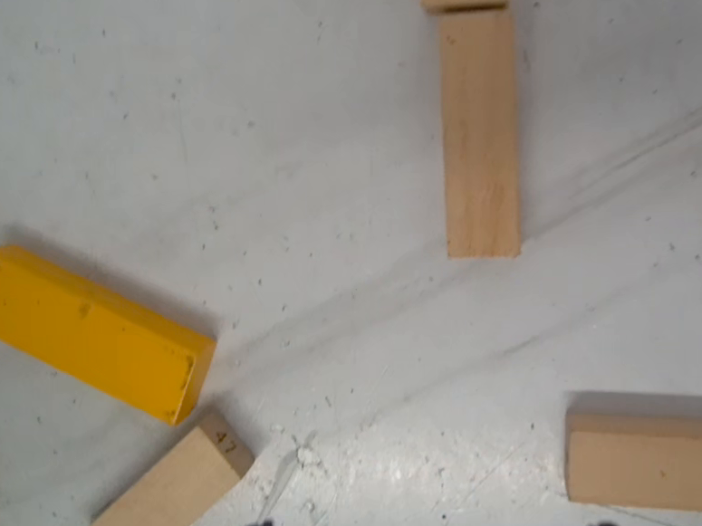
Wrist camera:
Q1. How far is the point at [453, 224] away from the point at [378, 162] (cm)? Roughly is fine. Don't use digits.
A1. four centimetres

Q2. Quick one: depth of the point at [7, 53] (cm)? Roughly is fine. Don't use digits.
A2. twenty-five centimetres

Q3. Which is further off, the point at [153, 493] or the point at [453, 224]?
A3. the point at [153, 493]

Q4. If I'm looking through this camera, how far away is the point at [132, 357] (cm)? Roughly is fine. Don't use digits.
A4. twenty-four centimetres

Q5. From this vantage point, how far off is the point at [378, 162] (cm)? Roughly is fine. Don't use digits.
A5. twenty-two centimetres

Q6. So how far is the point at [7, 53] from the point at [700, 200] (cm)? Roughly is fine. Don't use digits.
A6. twenty-six centimetres

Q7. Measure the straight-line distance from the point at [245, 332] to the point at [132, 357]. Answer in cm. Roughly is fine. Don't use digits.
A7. four centimetres

